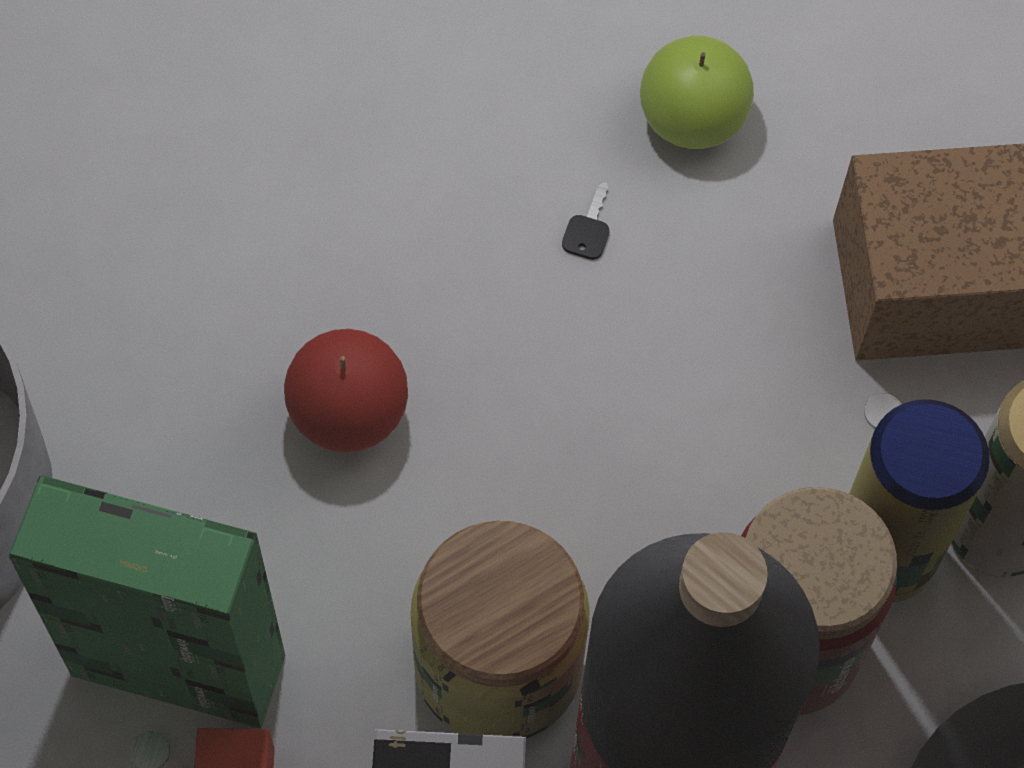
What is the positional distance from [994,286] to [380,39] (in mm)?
362

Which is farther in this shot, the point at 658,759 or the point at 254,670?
the point at 254,670

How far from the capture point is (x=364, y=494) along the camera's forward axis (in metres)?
1.178

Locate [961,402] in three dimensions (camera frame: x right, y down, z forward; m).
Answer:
(0.229, 0.009, 1.203)

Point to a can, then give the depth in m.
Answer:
(922, 483), 1.040 m

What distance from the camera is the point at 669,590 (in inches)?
33.93

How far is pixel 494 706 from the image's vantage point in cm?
106.5

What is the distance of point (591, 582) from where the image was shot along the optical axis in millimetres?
1161

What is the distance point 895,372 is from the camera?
1210 mm

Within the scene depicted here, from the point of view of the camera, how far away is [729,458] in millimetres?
1189

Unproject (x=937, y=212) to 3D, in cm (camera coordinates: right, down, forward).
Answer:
(21.0, -8.5, 116.8)

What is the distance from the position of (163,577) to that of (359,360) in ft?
0.668

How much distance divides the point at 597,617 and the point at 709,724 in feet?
0.201

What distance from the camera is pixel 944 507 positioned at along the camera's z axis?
1.040m

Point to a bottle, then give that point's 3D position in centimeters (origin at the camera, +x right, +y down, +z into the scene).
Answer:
[695,659], at (6.7, 10.0, 86.0)

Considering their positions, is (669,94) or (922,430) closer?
(922,430)

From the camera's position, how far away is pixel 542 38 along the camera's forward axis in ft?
4.225

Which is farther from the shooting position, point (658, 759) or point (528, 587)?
point (528, 587)

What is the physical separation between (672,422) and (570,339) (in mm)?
69
